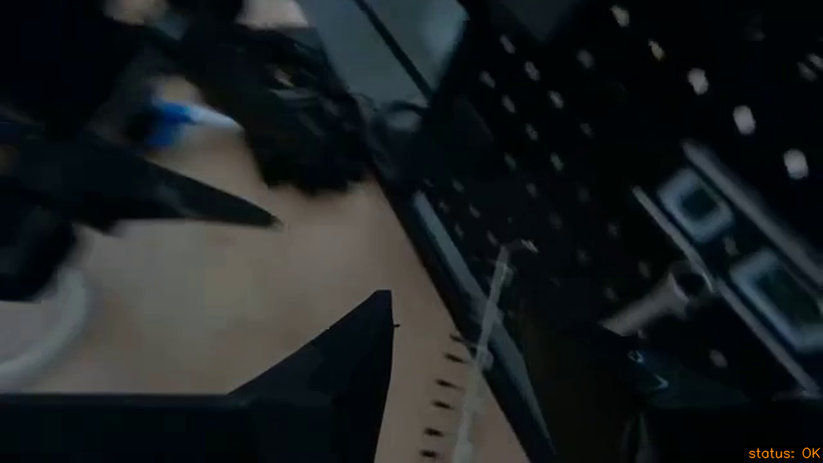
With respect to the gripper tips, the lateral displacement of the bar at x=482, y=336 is 5.4 cm right.
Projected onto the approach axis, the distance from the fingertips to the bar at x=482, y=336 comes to 24.3 cm.
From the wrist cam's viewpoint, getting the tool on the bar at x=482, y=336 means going down.
